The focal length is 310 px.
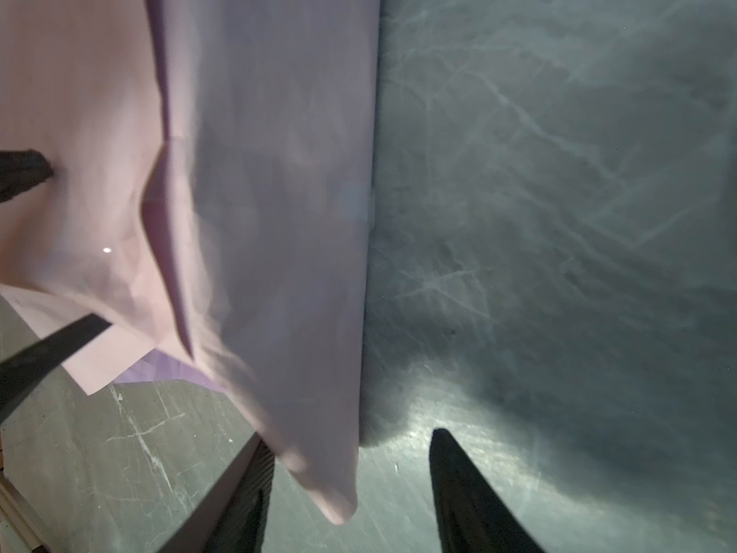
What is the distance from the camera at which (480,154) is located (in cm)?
10.7

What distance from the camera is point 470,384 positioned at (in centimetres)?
11.5

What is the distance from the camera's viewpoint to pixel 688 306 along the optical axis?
88 mm

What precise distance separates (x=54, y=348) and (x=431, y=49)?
5.76 inches

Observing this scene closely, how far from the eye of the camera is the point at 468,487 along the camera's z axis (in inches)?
2.82

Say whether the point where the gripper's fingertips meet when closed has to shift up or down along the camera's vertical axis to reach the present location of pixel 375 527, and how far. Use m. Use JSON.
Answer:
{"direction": "down", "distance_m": 0.055}

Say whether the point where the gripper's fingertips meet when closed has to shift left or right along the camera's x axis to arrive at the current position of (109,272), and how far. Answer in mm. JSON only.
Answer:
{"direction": "left", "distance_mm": 58}

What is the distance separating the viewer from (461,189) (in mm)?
110

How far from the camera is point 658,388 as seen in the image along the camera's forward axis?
0.303ft

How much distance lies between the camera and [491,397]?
11.2 centimetres

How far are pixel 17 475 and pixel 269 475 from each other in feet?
1.961

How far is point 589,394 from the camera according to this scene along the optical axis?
10.0cm

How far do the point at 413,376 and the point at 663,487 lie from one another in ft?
0.244

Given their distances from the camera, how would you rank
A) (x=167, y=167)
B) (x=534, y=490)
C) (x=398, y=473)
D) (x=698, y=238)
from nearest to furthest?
(x=167, y=167)
(x=698, y=238)
(x=534, y=490)
(x=398, y=473)

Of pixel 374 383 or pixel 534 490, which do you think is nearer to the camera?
pixel 534 490

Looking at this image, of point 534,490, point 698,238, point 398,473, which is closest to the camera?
point 698,238

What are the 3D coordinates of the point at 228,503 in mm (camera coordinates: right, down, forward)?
(-30, 45, 66)

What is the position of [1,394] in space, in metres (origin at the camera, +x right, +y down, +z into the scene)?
(-0.090, 0.027, 0.071)

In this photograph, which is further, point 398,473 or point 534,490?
point 398,473

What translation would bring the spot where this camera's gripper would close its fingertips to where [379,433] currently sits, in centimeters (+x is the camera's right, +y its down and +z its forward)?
(1.1, 1.5, 3.9)

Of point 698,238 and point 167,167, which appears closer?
point 167,167

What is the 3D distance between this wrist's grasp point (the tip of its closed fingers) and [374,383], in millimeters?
39

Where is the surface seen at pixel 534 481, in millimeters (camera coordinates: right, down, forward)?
(55, 64, 109)

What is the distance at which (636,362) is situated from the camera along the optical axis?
0.094m

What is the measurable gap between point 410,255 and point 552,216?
0.047 m
